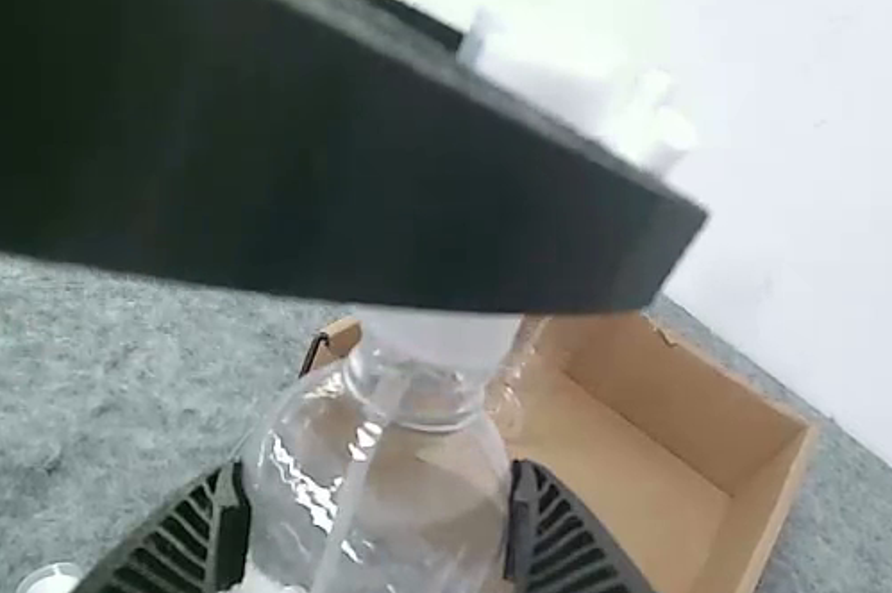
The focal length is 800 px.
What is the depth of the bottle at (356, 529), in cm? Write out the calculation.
Actual size ≈ 3.8 cm
Endpoints: (253, 526), (503, 534)
Size in the image = √((503 − 253)² + (534 − 526)²) = 250 px
Depth = focal length × actual size / size in the image = 800 × 3.8 / 250 = 12.2 cm
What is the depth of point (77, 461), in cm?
25.7
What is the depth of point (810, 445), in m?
0.316
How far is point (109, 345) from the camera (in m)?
0.298
